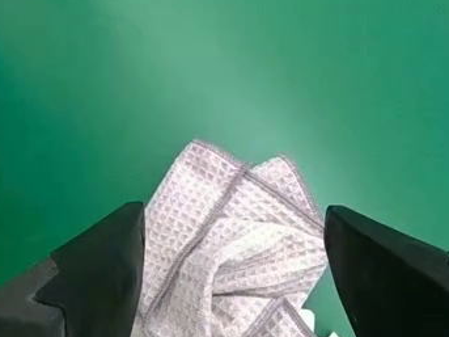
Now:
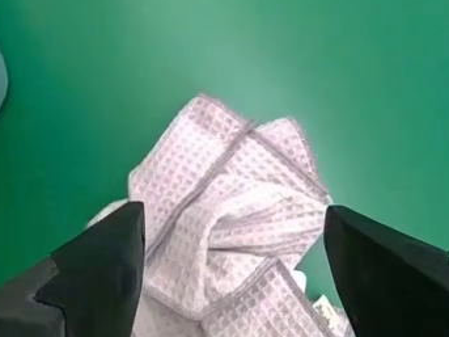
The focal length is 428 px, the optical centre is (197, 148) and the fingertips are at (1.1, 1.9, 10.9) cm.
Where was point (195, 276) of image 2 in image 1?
[202, 325]
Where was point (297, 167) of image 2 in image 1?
[295, 205]
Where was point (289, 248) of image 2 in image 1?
[295, 287]
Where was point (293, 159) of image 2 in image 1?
[290, 197]
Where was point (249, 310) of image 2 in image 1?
out of view
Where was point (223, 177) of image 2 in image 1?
[222, 221]
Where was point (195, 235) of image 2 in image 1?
[199, 282]
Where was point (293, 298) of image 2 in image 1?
out of view
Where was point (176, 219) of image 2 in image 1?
[178, 268]
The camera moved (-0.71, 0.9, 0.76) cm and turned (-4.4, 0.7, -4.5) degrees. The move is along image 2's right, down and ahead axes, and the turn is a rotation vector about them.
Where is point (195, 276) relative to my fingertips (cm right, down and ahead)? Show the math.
Match in image 1: (202, 325)
Lens distortion: small
Without the rotation = (202, 325) rotated by (4.4, -0.7, 4.5) degrees = (184, 287)
Shift in x = 184 - 195 = -11 px
Pixels from centre = 184 - 197 = -13 px
Depth = (focal length * move right - pixels from centre * move ahead) / shift = (428 * (-0.71) - (-13) * 0.76) / (-11) = (-303.88 - (-9.88)) / (-11) = -294 / (-11) = 26.7 cm
Right of the camera = (x - centre x) * depth / focal length = (195 - 197) * 26.7 / 428 = -0.1 cm
Down from the camera = (y - centre y) * depth / focal length = (276 - 148) * 26.7 / 428 = 8.0 cm
From the fingertips = (right, down, depth) - fingertips = (-0.1, 8.0, 26.7) - (1.1, 1.9, 10.9) = (-1.2, 6.1, 15.8) cm
Would closing now pinch that exact spot? no
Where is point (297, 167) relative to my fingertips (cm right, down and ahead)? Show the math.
Match in image 1: (295, 205)
Lens distortion: small
Without the rotation = (295, 205) rotated by (4.4, -0.7, 4.5) degrees = (285, 179)
Shift in x = 285 - 297 = -12 px
Pixels from centre = 285 - 197 = 88 px
Depth = (focal length * move right - pixels from centre * move ahead) / shift = (428 * (-0.71) - 88 * 0.76) / (-12) = (-303.88 - 66.88) / (-12) = -370.76 / (-12) = 30.9 cm
Right of the camera = (x - centre x) * depth / focal length = (297 - 197) * 30.9 / 428 = 7.2 cm
Down from the camera = (y - centre y) * depth / focal length = (167 - 148) * 30.9 / 428 = 1.4 cm
From the fingertips = (right, down, depth) - fingertips = (7.2, 1.4, 30.9) - (1.1, 1.9, 10.9) = (6.1, -0.5, 20.0) cm
Would closing now pinch that exact spot? no
